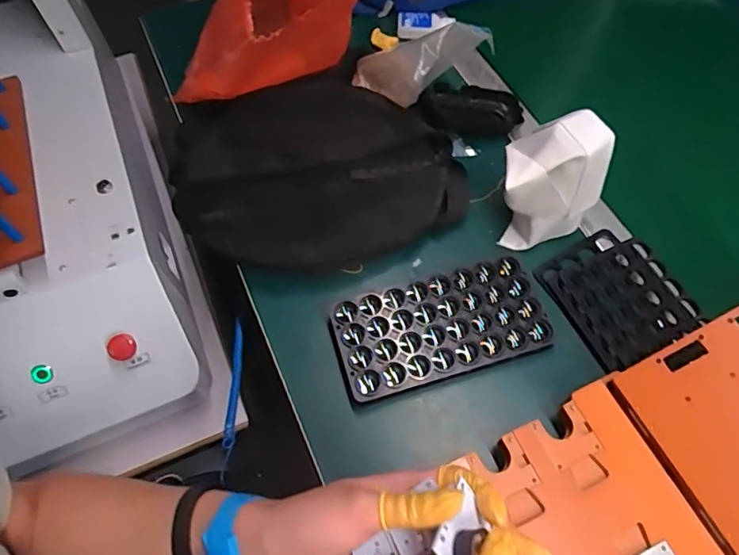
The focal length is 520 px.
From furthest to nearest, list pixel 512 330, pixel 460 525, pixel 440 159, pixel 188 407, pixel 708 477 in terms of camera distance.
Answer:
pixel 188 407 → pixel 440 159 → pixel 512 330 → pixel 708 477 → pixel 460 525

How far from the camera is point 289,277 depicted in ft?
1.733

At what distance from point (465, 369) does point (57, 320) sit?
43.1 centimetres

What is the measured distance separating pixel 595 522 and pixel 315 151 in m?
0.430

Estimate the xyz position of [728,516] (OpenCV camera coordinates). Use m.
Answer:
(0.261, 0.174, 0.380)

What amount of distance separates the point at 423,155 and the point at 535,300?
190mm

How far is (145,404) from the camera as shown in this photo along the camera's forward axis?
0.604 m

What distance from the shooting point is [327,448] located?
0.466 metres

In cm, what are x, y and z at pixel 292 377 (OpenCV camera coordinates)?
(-7.2, 9.5, 49.4)

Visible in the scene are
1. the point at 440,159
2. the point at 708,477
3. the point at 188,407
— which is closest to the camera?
the point at 708,477

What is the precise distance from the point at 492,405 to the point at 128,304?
0.399m

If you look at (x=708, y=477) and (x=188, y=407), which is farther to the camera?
(x=188, y=407)

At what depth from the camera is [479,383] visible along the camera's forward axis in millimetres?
488

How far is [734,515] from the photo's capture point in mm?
378

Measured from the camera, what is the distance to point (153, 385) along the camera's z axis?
60.3 centimetres

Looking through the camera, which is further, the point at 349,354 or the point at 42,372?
the point at 42,372

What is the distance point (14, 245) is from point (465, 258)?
44.9 centimetres

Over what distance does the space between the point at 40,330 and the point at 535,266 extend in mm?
527

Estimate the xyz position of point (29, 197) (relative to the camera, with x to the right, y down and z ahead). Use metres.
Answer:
(-0.365, -0.085, 0.561)

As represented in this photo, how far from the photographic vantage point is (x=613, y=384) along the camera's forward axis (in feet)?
1.443

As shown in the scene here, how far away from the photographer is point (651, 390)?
1.370 feet

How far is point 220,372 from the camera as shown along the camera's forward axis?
27.31 inches

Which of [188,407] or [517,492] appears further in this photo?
[188,407]
